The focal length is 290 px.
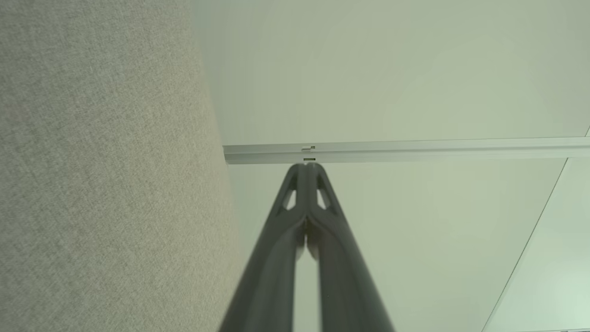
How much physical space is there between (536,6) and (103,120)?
0.779 metres

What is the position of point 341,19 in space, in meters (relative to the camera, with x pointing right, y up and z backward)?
(0.097, 0.306, -0.598)

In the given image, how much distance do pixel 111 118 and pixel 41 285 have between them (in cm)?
10.3

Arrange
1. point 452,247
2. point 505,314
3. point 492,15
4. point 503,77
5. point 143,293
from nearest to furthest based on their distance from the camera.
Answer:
point 143,293
point 492,15
point 503,77
point 452,247
point 505,314

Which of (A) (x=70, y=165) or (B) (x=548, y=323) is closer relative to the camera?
(A) (x=70, y=165)

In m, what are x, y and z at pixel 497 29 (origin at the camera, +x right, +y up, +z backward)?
(0.427, 0.288, -0.590)

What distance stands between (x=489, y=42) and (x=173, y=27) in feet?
2.116

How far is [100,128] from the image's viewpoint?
179 mm

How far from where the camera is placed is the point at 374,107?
2.325 ft

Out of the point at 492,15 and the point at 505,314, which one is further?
the point at 505,314

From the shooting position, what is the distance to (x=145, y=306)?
0.723 ft

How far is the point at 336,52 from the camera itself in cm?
63.8

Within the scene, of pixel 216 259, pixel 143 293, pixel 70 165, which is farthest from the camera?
pixel 216 259

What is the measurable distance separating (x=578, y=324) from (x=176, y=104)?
1.734 metres

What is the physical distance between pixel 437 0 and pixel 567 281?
3.702 feet

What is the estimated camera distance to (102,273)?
180 mm

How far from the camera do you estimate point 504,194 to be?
2.727ft

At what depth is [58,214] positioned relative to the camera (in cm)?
14.9

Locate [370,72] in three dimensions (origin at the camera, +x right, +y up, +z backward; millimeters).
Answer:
(173, 215, -660)

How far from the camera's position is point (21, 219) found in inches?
5.12

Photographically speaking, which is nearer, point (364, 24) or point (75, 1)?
point (75, 1)

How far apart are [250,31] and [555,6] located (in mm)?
633

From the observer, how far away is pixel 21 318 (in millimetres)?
130
